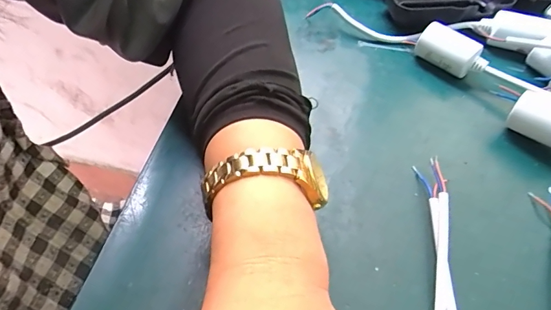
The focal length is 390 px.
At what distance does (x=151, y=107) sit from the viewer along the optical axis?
86.7cm

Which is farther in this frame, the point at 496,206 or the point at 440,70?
the point at 440,70

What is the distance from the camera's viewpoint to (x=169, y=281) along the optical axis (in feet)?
0.652

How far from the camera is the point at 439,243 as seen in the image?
21.2 cm

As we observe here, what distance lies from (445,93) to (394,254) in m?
0.146

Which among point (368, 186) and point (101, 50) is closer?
point (368, 186)

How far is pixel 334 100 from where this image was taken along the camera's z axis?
0.930 feet

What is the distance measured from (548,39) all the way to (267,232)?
0.281 metres

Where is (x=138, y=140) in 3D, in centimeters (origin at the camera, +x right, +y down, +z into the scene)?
(-33.4, -3.5, 93.9)

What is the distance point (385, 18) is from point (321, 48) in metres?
0.079

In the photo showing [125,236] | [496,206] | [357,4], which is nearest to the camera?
[125,236]

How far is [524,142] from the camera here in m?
0.263

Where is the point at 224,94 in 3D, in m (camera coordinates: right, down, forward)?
(-0.025, -0.030, 0.193)

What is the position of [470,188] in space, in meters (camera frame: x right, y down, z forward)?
(0.124, 0.021, 0.245)

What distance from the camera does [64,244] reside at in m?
0.248

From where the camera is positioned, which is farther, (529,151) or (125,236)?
(529,151)

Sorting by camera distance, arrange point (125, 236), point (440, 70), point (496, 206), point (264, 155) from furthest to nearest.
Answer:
point (440, 70), point (496, 206), point (125, 236), point (264, 155)

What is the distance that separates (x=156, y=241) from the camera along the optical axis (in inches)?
8.41

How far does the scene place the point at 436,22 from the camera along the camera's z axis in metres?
0.302

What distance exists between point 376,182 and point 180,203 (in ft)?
0.399

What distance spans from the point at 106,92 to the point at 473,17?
73.1 cm

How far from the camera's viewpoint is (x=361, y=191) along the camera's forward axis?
238 mm

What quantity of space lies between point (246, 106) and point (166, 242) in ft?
0.292
